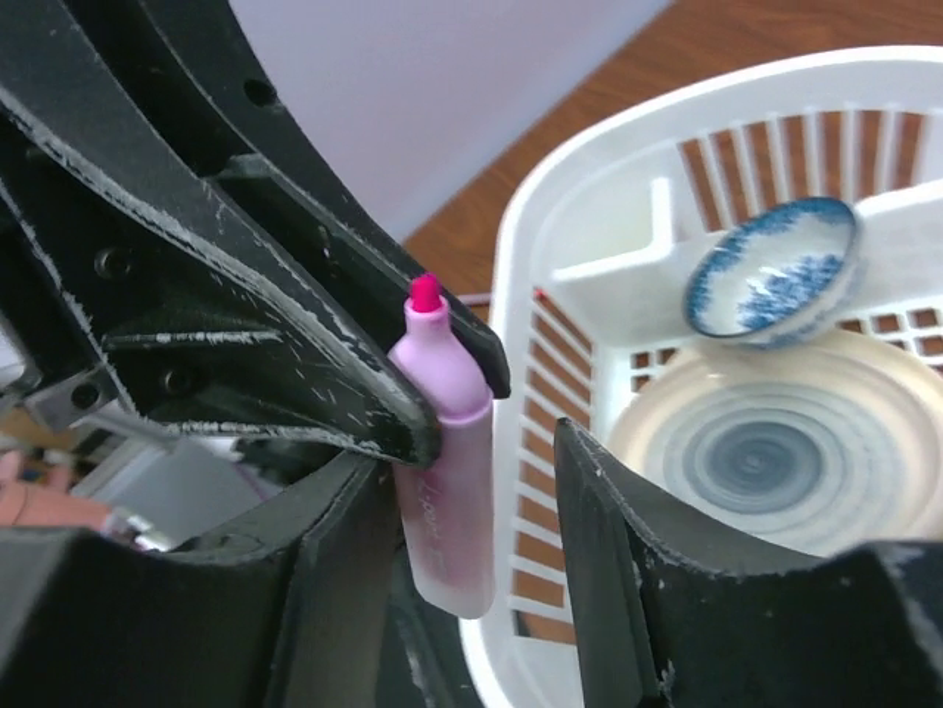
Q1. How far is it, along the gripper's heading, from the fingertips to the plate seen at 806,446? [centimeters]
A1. Still 10.1cm.

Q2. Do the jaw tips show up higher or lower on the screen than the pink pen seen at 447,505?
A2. The jaw tips are higher in the photo.

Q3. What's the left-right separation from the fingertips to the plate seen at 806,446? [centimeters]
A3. Close to 19.6cm right.

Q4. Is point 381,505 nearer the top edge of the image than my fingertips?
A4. No.

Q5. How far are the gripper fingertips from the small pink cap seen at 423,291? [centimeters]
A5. About 6.0cm from the small pink cap seen at 423,291.

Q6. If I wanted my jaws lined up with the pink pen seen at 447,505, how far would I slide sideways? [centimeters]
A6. 0.6cm left, roughly.

